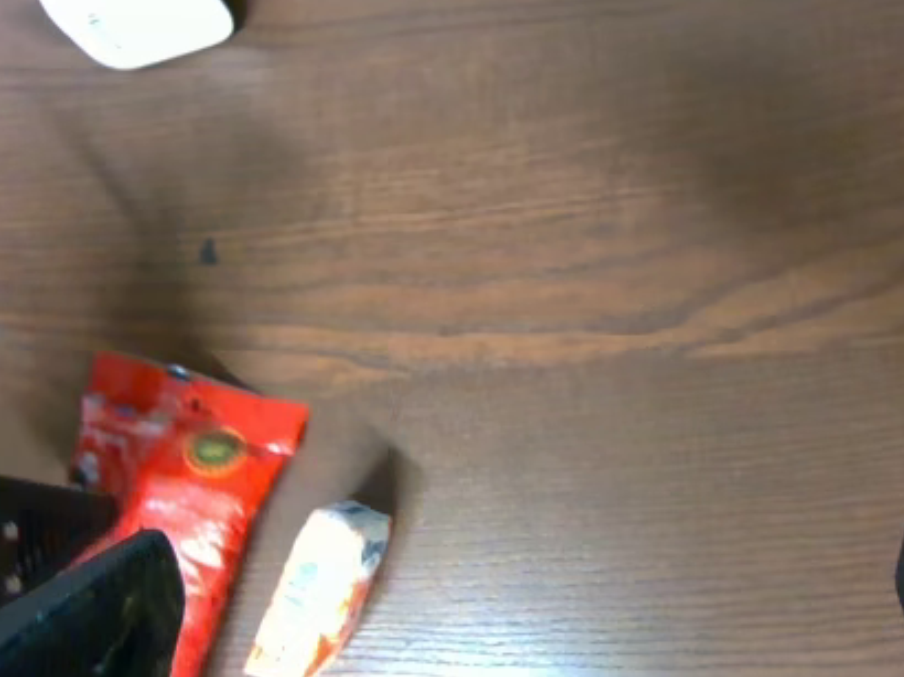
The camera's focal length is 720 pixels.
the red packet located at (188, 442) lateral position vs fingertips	left: 16.9 centimeters
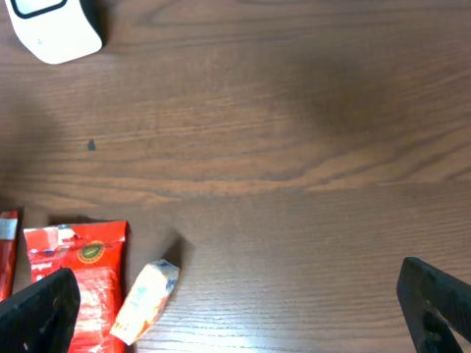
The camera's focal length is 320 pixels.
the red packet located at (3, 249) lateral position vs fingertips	left: 27.0 centimeters
